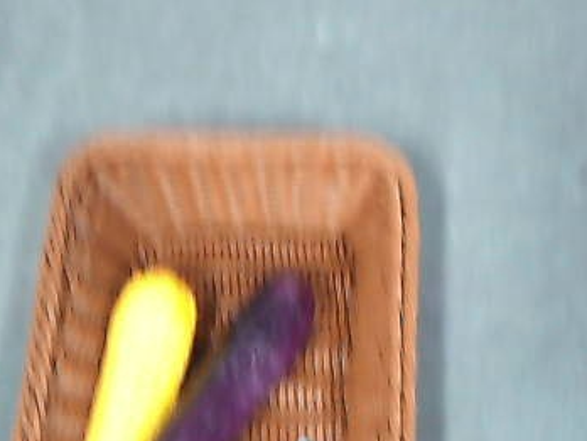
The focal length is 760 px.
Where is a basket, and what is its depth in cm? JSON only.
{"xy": [230, 210], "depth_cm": 44.3}
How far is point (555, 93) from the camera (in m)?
0.490
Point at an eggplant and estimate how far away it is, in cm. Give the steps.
Position in the image: (270, 333)
Edges: (184, 403), (238, 440)
Size in pixels = √((238 − 184)² + (440 − 403)²) = 65 px
Actual size ≈ 3.5 cm
Distance from the camera = focal length × actual size / size in pixels = 760 × 3.5 / 65 = 40.9 cm
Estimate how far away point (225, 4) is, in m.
0.514
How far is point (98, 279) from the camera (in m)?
0.416
